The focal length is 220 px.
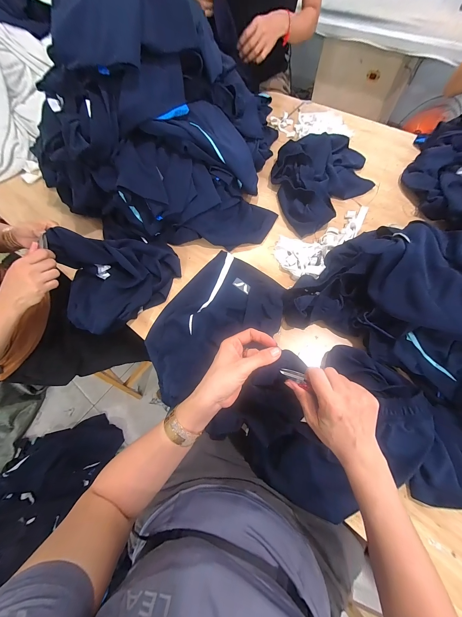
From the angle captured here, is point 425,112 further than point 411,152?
Yes

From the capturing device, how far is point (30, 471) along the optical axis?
980 millimetres

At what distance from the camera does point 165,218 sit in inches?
24.59

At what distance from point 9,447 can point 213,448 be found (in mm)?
1293

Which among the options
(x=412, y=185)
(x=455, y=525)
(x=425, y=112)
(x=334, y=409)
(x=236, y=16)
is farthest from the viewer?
(x=425, y=112)

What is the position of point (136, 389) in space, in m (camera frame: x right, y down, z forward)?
(-0.522, 0.446, 1.226)

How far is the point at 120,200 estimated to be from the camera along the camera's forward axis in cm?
59.2

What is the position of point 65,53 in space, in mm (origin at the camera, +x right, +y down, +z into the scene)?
(-357, -548, 478)

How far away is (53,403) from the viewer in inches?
47.31

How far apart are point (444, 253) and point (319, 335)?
0.288m

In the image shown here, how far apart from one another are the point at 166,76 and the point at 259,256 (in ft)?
1.511

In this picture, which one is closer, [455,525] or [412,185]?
[455,525]

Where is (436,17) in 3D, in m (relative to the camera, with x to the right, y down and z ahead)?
(1.066, -1.506, 1.154)

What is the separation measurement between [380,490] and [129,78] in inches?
33.08

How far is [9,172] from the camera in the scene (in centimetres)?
83.9

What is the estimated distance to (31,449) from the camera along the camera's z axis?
105.5cm

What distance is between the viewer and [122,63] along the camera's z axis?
18.36 inches

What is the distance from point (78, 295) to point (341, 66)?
2037mm

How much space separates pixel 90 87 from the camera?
0.495 m

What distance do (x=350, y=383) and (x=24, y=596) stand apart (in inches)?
13.91

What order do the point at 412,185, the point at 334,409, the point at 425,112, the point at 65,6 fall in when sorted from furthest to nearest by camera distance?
the point at 425,112 → the point at 412,185 → the point at 65,6 → the point at 334,409

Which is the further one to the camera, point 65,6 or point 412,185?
point 412,185

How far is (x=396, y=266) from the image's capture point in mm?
453
